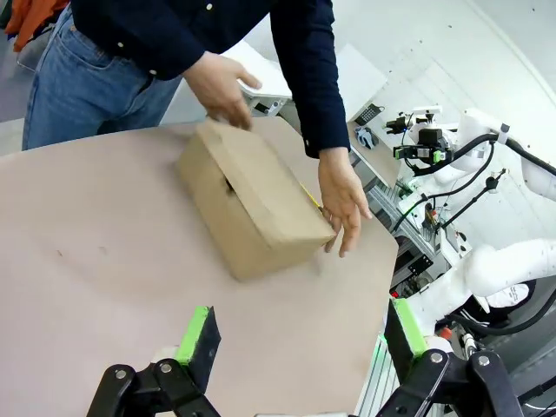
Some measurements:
The box near 253,204 is how far from the camera (cm)? Number only.
Answer: 43.7
If you measured from the camera, how much farther would the point at 491,227 be than the point at 281,210 (cm)? Number only.
Answer: 248.8
Please give distance of the point at 227,207 from the box near 253,204. (in cm) Number only.
Answer: 4.4
Compute the depth of the point at 522,240 in camera coordinates. (in cm) Number only.
Answer: 282.6
What's the distance to the point at 247,386 from the camera position (cm)? Number only.
Answer: 34.7
Tell me how far it is between the point at 247,386 and the point at 522,240. (in cm) Number only.
Answer: 375.8
Quick one: depth of the point at 504,341 (cm)? Number only.
Answer: 249.4
